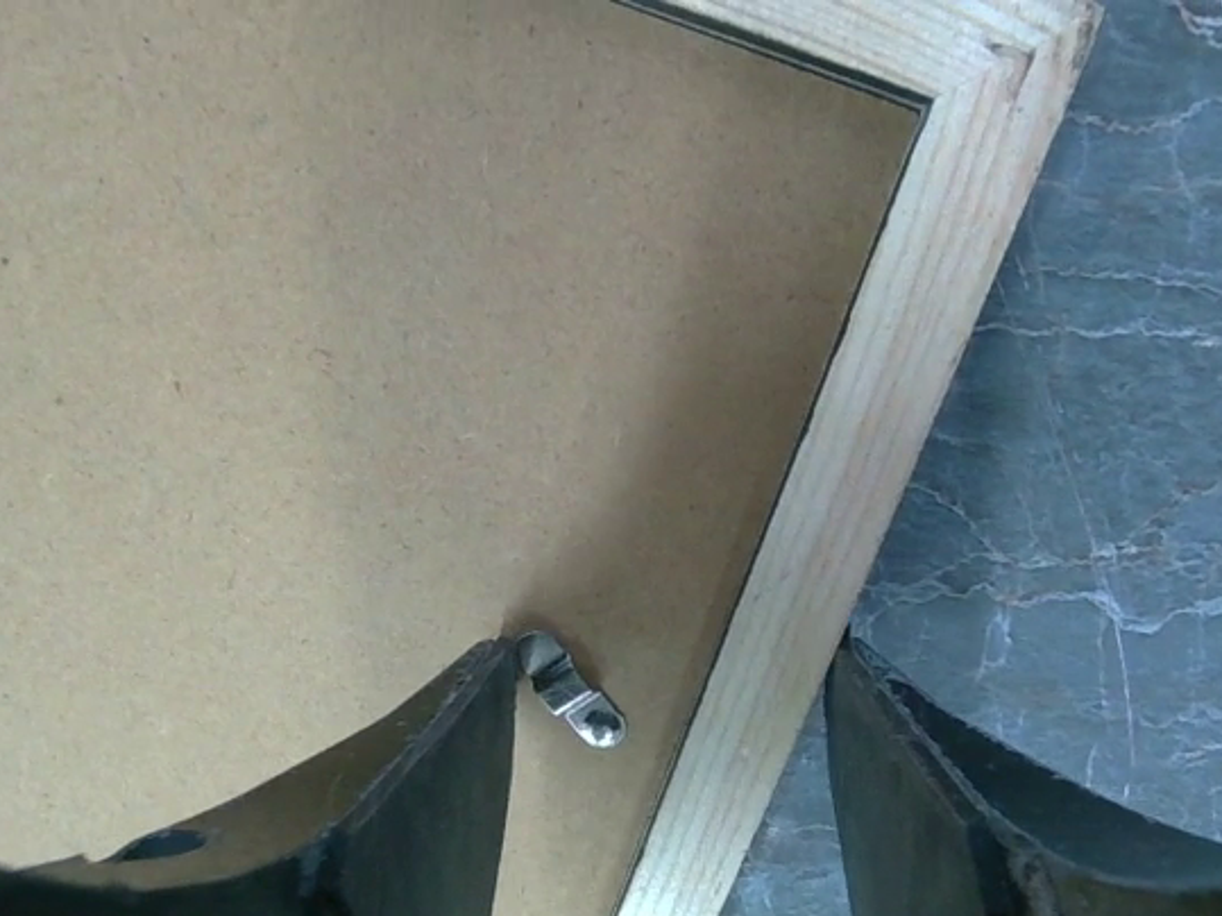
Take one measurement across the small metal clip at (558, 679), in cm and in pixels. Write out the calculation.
Real size ≈ 2.5 cm
Edges: (520, 635), (615, 745)
Size in pixels = √((615 − 520)² + (745 − 635)²) = 145 px
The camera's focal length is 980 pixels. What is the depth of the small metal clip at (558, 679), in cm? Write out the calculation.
Depth = focal length × real size / size in pixels = 980 × 2.5 / 145 = 16.9 cm
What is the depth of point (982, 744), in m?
0.100
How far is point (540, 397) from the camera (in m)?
0.147
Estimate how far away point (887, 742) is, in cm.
10.1
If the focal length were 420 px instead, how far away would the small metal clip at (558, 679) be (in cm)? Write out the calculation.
Depth = focal length × real size / size in pixels = 420 × 2.5 / 145 = 7.2 cm
